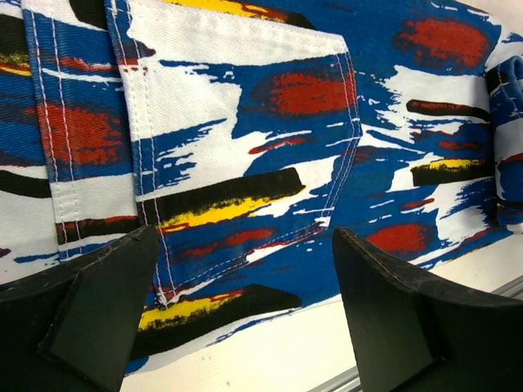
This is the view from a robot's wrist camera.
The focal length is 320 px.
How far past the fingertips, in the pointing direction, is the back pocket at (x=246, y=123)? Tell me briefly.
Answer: Roughly 6.8 cm ahead of the tips.
